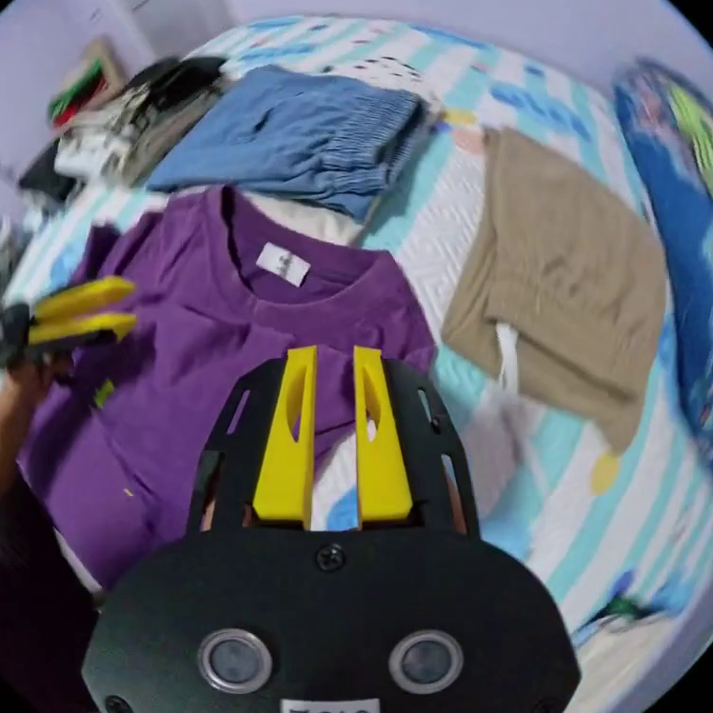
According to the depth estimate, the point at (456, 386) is 25 centimetres from the camera.
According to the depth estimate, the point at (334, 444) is 24 centimetres from the camera.
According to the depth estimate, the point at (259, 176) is 24 centimetres from the camera.
